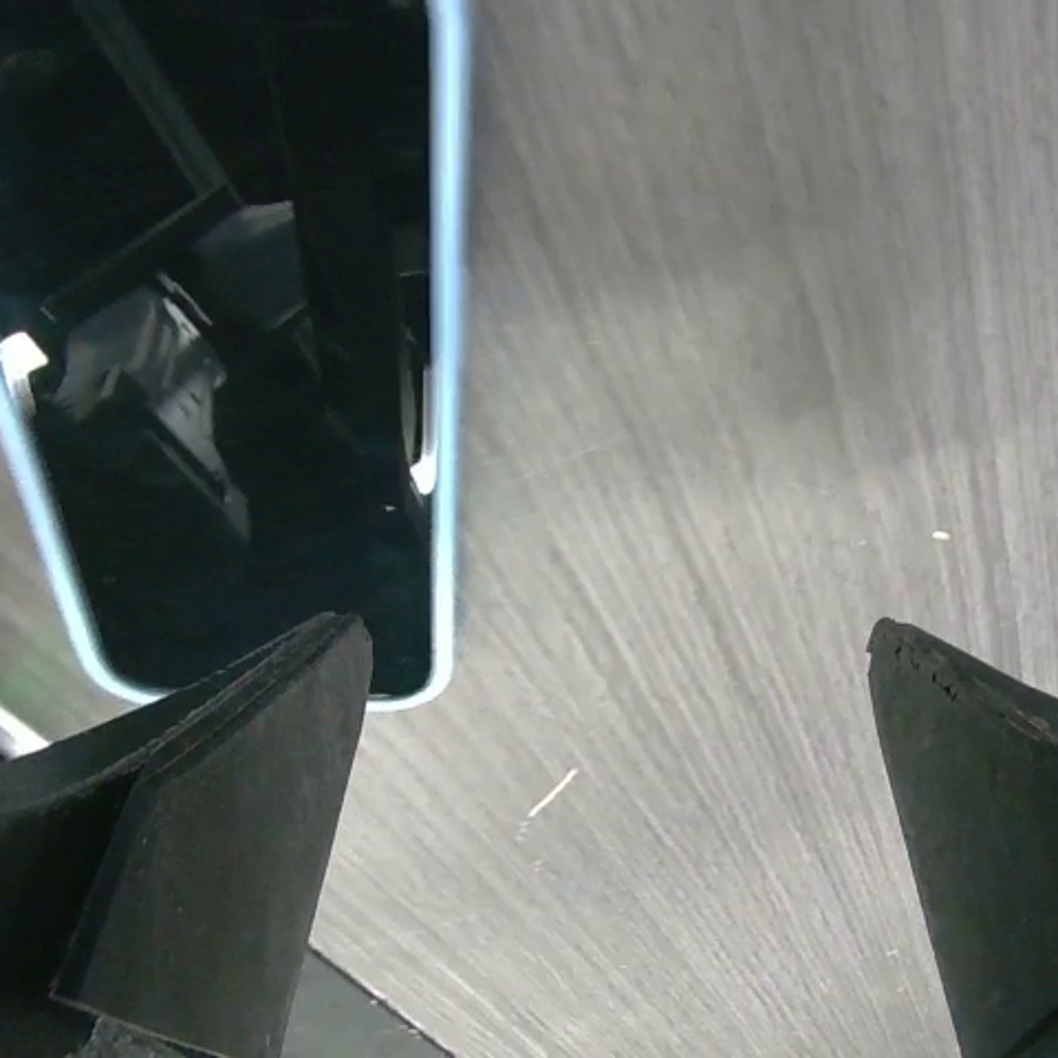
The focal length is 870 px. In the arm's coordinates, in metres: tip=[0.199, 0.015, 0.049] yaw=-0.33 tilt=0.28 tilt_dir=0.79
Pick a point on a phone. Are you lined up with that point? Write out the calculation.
Phone: at (201, 199)
Spot straight below the gripper: (594, 506)
Gap right in the image ≈ -0.060 m
Gap up in the image ≈ 0.065 m
Image right, in the arm's axes = (cos(yaw), sin(yaw)) = (cos(-0.33), sin(-0.33)) = (0.946, -0.324)
Image up, in the arm's axes = (-sin(yaw), cos(yaw)) = (0.324, 0.946)
Move = gap right × image right + gap up × image up = -0.060 × (0.946, -0.324) + 0.065 × (0.324, 0.946) = (-0.036, 0.081) m
Target = tip + move = (0.199, 0.015) + (-0.036, 0.081) = (0.163, 0.096) m
Length of the move = √((-0.036)² + 0.081²) = 0.089 m
Lined up (within 0.02 m)? 0.089 ≥ 0.02, so no
